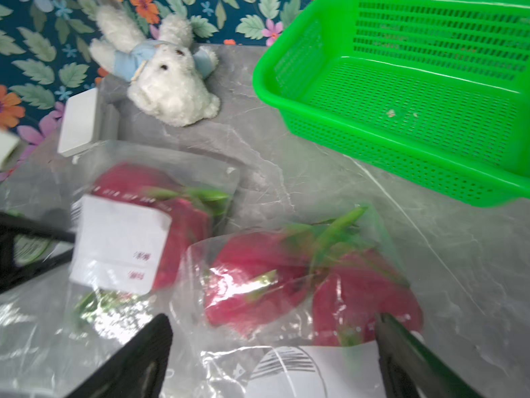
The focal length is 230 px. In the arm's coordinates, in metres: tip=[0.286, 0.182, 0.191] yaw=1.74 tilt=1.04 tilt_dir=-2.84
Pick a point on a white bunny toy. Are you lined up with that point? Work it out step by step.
White bunny toy: pixel (167, 73)
Spot straight below the gripper: (300, 341)
Error right in the image ~ -0.185 m
Error up in the image ~ 0.349 m
Image right, in the arm's axes = (cos(yaw), sin(yaw)) = (cos(1.74), sin(1.74)) = (-0.168, 0.986)
Image up, in the arm's axes = (-sin(yaw), cos(yaw)) = (-0.986, -0.168)
Move = error right * image right + error up * image up = -0.185 * (-0.168, 0.986) + 0.349 * (-0.986, -0.168) = (-0.313, -0.241) m
Goal = tip + move = (0.286, 0.182) + (-0.313, -0.241) = (-0.027, -0.059) m
Distance to move = sqrt((-0.313)**2 + (-0.241)**2) = 0.395 m
Lined up (within 0.02 m)? 0.395 >= 0.02, so no
